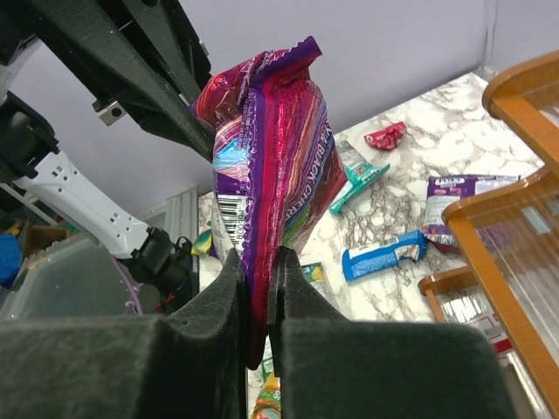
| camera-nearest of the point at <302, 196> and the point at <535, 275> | The point at <302, 196> |
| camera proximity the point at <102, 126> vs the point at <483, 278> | The point at <483, 278> |
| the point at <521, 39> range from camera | 649 mm |
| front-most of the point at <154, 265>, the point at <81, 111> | The point at <154, 265> |
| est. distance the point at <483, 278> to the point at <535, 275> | 46 mm |
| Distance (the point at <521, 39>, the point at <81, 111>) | 888 mm |
